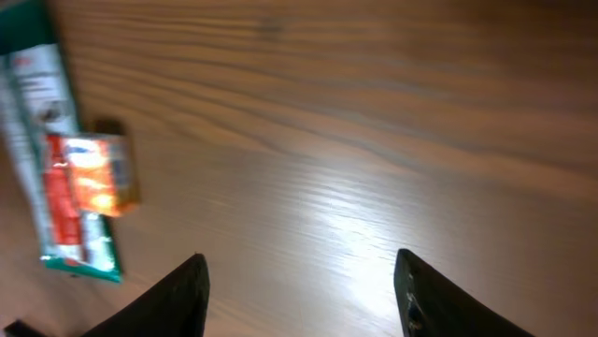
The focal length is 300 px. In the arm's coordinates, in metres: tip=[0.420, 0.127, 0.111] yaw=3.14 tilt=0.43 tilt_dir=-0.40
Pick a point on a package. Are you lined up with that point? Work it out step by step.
Package: pixel (38, 110)
Spot straight below the gripper: (367, 176)
Offset right in the image ≈ -0.338 m
Offset up in the image ≈ 0.032 m
Image right, in the arm's axes = (cos(yaw), sin(yaw)) = (cos(3.14), sin(3.14)) = (-1.000, 0.002)
Image up, in the arm's axes = (-sin(yaw), cos(yaw)) = (-0.002, -1.000)
Move = offset right × image right + offset up × image up = -0.338 × (-1.000, 0.002) + 0.032 × (-0.002, -1.000) = (0.338, -0.033) m
New position = tip + move = (0.420, 0.127) + (0.338, -0.033) = (0.758, 0.094) m
Length of the move = √(0.338² + (-0.033)²) = 0.340 m
Lined up (within 0.02 m)? 0.340 ≥ 0.02, so no
